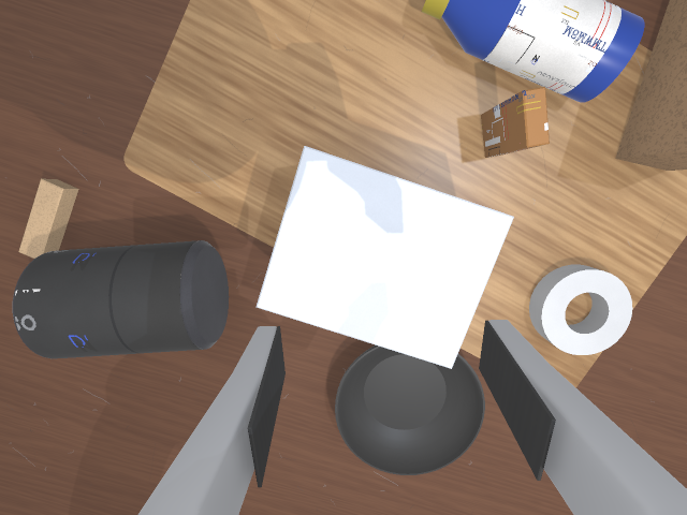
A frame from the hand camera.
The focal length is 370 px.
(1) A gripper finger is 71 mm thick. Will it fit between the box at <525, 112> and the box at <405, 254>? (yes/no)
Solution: No.
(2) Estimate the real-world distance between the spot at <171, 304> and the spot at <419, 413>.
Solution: 210 mm.
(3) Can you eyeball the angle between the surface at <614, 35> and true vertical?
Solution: 89 deg.
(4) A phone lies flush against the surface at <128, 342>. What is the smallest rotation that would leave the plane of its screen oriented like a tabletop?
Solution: 33 deg.
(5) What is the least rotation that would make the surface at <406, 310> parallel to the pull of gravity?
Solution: 90 deg.
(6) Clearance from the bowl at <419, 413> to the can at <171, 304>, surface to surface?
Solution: 94 mm.
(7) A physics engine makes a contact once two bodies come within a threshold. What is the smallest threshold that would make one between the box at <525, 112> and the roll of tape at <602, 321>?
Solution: 98 mm.
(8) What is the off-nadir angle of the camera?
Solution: 10 deg.
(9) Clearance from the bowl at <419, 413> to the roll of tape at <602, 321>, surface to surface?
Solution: 60 mm.
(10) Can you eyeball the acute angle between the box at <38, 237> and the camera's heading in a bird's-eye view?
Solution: 21 deg.
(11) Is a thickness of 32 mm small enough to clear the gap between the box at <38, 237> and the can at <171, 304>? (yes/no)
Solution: No.
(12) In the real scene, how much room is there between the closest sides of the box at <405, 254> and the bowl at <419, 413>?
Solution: 10 mm.
